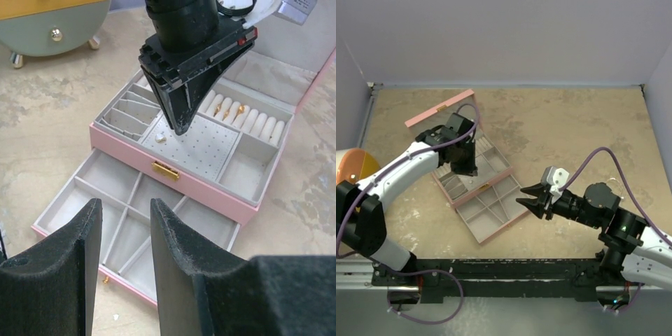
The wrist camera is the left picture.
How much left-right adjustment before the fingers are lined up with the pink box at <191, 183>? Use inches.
Right 3.0 in.
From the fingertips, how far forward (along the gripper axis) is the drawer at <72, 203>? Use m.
Approximately 0.142 m.
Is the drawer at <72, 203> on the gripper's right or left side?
Left.
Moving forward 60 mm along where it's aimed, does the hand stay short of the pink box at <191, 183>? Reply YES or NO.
YES.
